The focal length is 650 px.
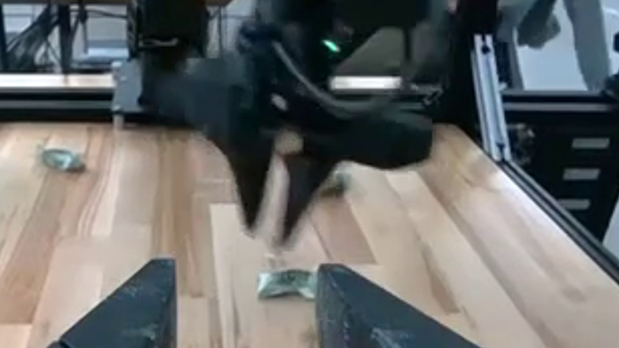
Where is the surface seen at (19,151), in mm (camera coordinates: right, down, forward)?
(-317, -25, 671)

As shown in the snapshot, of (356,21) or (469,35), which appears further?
(469,35)

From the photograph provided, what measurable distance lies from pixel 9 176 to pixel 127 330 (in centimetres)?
60.9

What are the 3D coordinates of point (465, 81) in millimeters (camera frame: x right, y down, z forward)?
(179, -109, 815)

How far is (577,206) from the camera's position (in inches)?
35.87

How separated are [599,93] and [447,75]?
21.3 cm

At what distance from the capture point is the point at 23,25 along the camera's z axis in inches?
79.06

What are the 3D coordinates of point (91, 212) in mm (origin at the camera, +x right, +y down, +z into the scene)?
(-199, 35, 572)

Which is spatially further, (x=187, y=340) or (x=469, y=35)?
(x=469, y=35)

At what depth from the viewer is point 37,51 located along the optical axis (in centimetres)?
203.2

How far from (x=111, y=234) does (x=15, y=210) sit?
101 millimetres

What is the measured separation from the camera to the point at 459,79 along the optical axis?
0.817 m

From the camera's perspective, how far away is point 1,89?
2.584ft

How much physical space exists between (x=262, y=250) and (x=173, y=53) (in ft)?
1.024

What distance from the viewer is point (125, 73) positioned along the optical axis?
0.827 m

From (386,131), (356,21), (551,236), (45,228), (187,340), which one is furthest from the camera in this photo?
(551,236)

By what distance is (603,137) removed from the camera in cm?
86.7

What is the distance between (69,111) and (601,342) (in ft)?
1.943

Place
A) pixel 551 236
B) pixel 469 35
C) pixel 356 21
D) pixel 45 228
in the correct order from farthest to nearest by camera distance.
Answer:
1. pixel 469 35
2. pixel 551 236
3. pixel 45 228
4. pixel 356 21

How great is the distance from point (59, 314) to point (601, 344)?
0.378 meters

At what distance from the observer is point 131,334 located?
0.246ft

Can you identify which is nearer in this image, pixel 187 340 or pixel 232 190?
pixel 187 340

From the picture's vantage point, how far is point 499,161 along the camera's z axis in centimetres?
74.4
